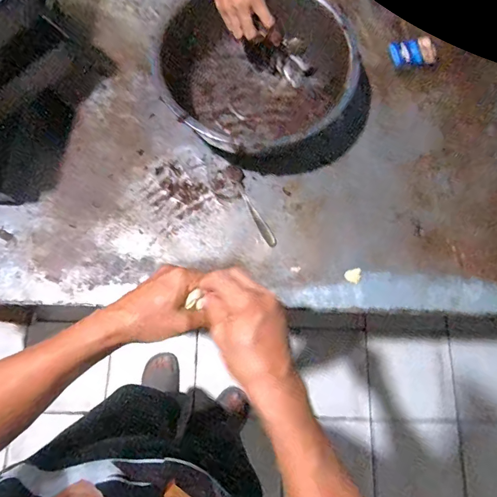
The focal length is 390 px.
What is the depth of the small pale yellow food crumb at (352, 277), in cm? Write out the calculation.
Opposite edges: (343, 276), (361, 276)
Actual size ≈ 3.0 cm
Apparent size = 361 − 343 = 18 px
Distance = focal length × actual size ÷ apparent size = 390 × 3.0 ÷ 18 = 65.0 cm
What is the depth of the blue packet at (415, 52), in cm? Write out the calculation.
Opposite edges: (389, 54), (436, 49)
Actual size ≈ 9.6 cm
Apparent size = √((436 − 389)² + (54 − 49)²) = 47 px
Distance = focal length × actual size ÷ apparent size = 390 × 9.6 ÷ 47 = 79.7 cm
